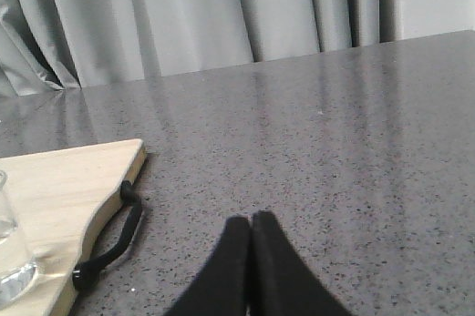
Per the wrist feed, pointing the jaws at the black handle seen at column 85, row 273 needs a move down.
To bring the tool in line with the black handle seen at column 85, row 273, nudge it left.
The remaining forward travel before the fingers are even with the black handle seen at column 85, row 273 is 11.5 cm.
